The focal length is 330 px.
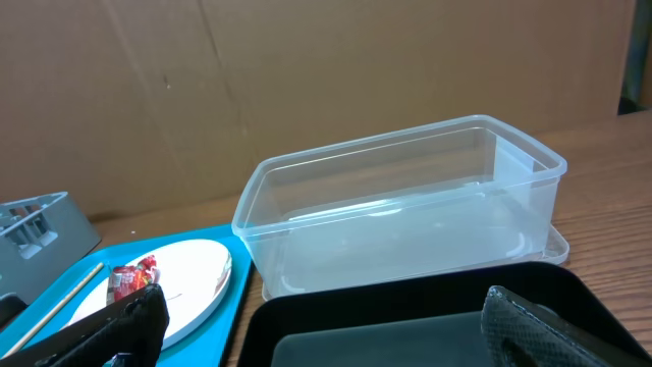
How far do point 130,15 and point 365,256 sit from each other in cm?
52.2

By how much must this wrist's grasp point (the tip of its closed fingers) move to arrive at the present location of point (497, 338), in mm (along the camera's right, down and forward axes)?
(47, 7, -7)

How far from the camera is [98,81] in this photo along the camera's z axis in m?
0.56

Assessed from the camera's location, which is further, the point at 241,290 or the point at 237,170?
the point at 237,170

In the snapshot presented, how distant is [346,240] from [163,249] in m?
0.30

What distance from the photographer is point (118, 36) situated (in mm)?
533

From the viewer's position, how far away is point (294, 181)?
18.89 inches

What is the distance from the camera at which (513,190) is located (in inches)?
11.35

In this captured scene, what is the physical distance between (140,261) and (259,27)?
39.4 cm

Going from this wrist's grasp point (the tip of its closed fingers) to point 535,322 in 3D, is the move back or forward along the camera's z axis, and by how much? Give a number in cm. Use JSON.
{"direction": "back", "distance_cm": 2.3}

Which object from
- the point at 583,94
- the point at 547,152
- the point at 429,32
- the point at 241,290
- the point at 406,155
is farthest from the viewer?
the point at 583,94

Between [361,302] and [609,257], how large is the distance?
241 mm

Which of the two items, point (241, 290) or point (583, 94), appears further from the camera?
point (583, 94)

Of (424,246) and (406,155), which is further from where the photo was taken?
(406,155)

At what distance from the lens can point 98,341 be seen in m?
0.07

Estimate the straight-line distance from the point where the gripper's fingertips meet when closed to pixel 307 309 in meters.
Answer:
0.23

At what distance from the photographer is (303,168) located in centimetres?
47.3

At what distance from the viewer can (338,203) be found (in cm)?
49.8

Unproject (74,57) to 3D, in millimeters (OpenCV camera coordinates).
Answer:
(-415, -208, 547)

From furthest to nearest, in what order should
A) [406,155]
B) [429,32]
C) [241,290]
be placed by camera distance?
[429,32] > [406,155] > [241,290]

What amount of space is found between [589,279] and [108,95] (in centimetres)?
71.8

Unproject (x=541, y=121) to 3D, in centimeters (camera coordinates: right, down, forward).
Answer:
(39.6, -10.9, 59.5)

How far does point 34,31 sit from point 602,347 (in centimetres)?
75.2

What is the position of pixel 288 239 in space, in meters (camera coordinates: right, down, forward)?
(-0.032, 0.053, 0.311)

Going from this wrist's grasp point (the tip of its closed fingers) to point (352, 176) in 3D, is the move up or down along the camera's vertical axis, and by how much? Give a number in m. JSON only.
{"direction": "up", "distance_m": 0.042}

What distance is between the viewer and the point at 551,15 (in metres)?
0.52

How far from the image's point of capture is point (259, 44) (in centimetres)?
54.0
